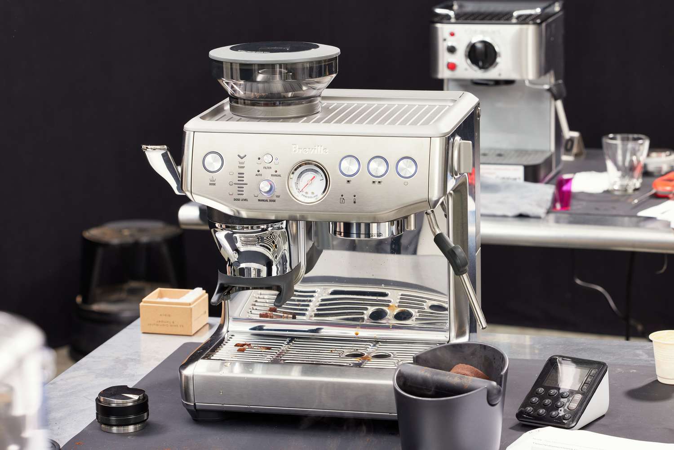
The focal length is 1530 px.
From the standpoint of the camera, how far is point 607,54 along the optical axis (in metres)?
5.76

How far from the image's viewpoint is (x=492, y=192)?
398 centimetres

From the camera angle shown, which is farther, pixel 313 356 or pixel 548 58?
pixel 548 58

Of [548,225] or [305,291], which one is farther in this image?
[548,225]

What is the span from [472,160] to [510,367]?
455 millimetres

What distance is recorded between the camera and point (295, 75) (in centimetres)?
202

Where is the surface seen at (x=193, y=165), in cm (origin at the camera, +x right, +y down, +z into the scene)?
(-18, -8, 197)

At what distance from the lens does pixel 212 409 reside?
6.70ft

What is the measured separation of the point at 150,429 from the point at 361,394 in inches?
11.3

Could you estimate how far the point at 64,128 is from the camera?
571 cm

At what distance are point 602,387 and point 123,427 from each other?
0.63 meters

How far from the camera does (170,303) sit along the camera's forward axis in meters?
2.63

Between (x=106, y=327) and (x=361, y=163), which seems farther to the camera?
(x=106, y=327)

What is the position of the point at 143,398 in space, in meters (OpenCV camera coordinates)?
(-0.26, 0.23, 2.05)

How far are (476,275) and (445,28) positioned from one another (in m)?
1.94

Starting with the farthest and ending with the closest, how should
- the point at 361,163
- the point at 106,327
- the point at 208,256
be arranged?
the point at 208,256 > the point at 106,327 > the point at 361,163

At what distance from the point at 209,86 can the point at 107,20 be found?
20.8 inches

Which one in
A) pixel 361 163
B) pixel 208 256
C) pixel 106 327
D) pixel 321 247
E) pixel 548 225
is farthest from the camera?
pixel 208 256

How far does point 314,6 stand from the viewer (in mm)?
6077

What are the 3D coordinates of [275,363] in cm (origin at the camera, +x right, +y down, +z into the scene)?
(-8, 19, 209)

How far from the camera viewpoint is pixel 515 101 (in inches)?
167

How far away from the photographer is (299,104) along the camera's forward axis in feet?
6.78

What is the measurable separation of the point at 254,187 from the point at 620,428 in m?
0.57
